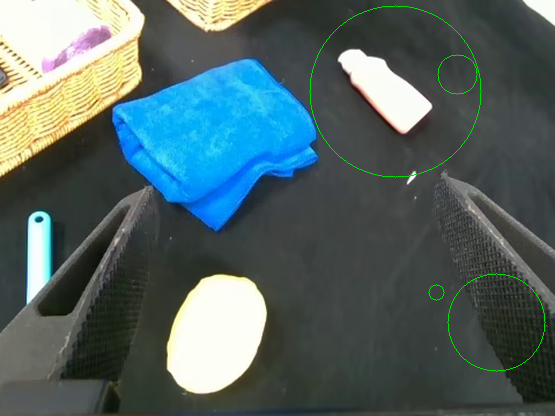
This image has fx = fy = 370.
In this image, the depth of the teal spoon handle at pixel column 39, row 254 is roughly 26 cm.
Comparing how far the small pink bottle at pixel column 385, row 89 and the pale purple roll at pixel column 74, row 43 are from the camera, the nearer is the pale purple roll.
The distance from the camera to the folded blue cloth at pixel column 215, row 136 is 31 cm.
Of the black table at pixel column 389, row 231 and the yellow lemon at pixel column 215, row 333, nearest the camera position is the yellow lemon.
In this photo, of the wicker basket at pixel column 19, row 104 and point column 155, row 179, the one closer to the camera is the wicker basket at pixel column 19, row 104.
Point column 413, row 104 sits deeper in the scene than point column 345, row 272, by 8 cm.
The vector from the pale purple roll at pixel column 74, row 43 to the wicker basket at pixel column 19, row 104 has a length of 7 cm.
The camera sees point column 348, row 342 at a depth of 30 cm.
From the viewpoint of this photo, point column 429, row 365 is 32 cm away.
